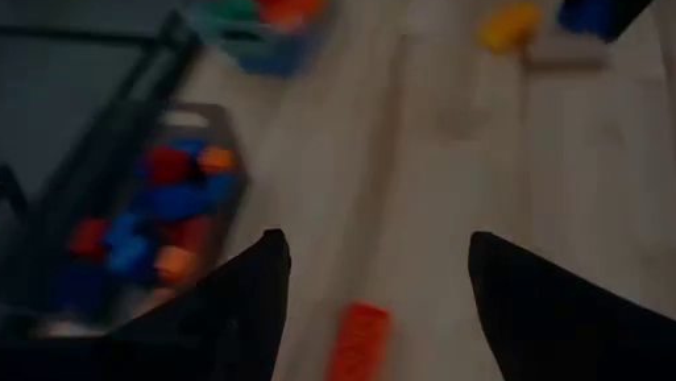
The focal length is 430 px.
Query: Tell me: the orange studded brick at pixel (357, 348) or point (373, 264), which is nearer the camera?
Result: the orange studded brick at pixel (357, 348)
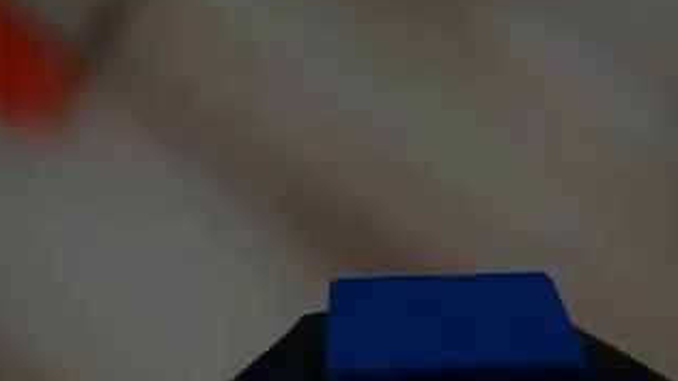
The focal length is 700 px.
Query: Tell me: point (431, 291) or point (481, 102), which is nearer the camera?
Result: point (431, 291)
